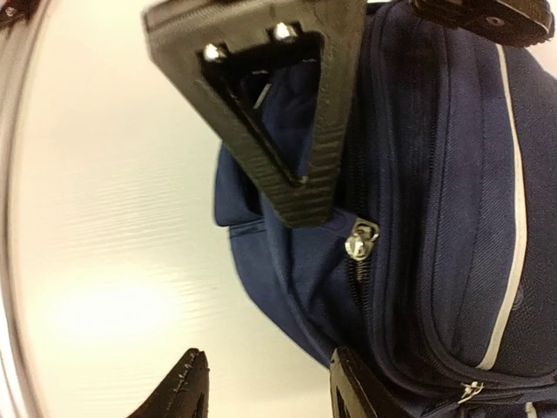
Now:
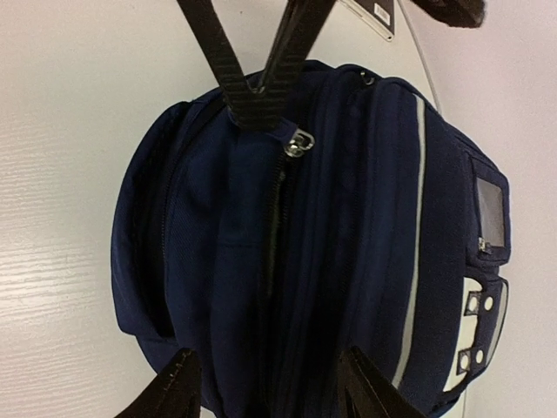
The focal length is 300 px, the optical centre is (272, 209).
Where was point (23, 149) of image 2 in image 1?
[118, 156]
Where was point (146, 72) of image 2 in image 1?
hidden
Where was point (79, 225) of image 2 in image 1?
[173, 218]
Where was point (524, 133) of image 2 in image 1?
out of view
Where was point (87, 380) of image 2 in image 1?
hidden
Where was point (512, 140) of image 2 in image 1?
out of view
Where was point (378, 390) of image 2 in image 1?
on the gripper
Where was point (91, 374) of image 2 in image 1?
hidden
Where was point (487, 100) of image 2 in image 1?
out of view
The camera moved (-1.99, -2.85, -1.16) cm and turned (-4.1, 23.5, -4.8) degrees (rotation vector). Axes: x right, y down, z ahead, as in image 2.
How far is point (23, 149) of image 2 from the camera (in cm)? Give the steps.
In image 1: (118, 156)
Lens distortion: too large to triangulate
Depth ≈ 16.9 cm
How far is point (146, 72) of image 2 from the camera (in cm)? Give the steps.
In image 1: hidden, so can't triangulate
Depth ≈ 22.5 cm
